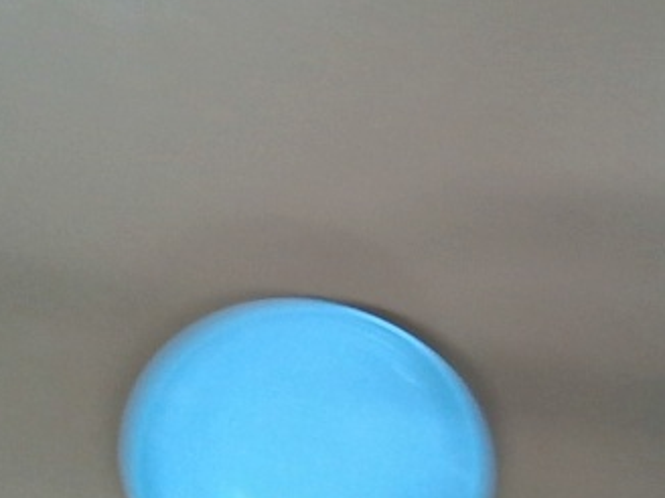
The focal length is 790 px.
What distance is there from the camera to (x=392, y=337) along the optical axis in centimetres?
41.8

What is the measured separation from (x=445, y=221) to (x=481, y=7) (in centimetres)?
10.9

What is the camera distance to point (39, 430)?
464 mm

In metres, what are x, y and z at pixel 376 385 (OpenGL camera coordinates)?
(0.025, -0.077, -0.435)

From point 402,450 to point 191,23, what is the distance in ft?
0.836

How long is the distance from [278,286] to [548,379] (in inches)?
6.25

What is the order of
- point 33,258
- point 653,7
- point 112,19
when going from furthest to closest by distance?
1. point 33,258
2. point 112,19
3. point 653,7

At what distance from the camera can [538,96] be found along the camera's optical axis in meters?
0.396

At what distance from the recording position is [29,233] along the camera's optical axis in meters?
0.438

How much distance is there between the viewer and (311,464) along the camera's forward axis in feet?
1.475

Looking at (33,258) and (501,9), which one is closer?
(501,9)

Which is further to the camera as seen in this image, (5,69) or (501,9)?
(5,69)

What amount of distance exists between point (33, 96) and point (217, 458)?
8.59 inches

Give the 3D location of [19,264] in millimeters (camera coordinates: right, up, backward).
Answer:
(-168, -9, -443)

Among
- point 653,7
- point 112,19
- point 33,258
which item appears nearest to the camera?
point 653,7

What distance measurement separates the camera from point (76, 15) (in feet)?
1.348

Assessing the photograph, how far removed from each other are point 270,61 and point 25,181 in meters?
0.145

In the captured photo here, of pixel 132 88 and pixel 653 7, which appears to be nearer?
pixel 653 7

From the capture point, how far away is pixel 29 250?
1.445 feet

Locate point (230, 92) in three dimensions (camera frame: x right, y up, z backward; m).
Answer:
(-0.051, 0.079, -0.411)

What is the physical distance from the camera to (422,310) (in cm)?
42.6

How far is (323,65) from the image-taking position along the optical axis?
0.404m

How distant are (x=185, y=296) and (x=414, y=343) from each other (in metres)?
0.128
